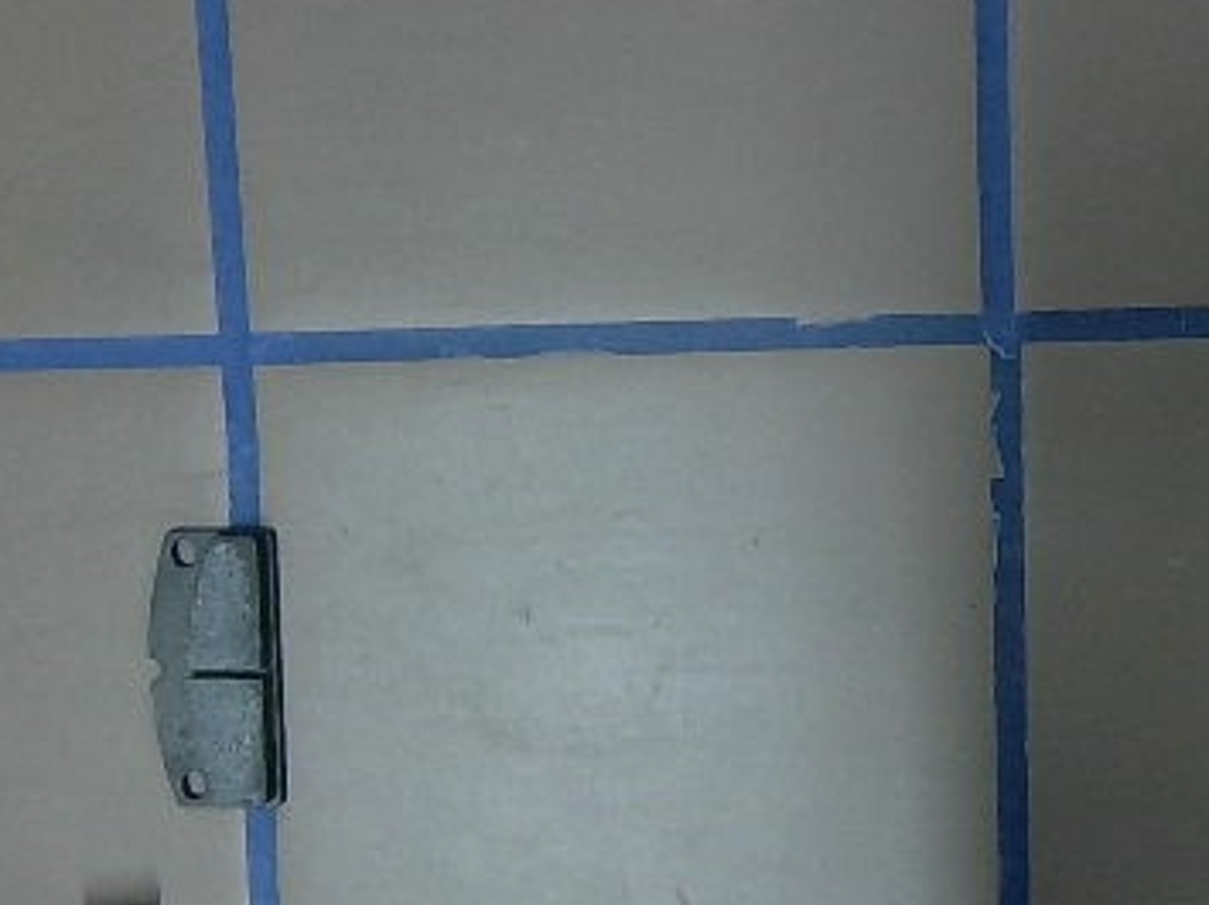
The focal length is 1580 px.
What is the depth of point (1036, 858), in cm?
50.3
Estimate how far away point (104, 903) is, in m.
0.516
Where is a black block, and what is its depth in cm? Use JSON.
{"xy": [216, 664], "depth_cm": 49.9}
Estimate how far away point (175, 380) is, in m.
0.501
